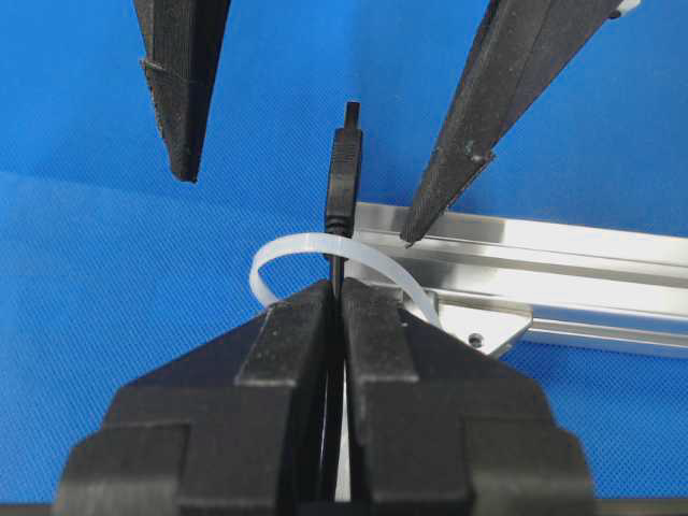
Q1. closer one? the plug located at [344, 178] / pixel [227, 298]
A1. The nearer one is the plug located at [344, 178].

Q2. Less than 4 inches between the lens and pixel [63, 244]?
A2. No

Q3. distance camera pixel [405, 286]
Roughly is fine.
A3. That's 16 centimetres.

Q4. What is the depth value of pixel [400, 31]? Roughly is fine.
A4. About 30 centimetres from the camera.

